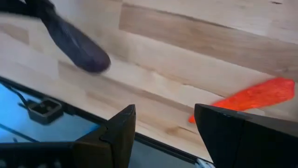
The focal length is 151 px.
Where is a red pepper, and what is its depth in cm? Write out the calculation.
Location: (251, 98)
Edge pixels: (251, 87), (258, 107)
Size in the image = √((258 - 251)² + (107 - 87)²) = 21 px
True size ≈ 3.0 cm
Distance from the camera = focal length · true size / size in the image = 151 · 3.0 / 21 = 21.6 cm
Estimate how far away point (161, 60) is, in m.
0.240
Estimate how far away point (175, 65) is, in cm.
23.6
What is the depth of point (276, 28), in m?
0.186
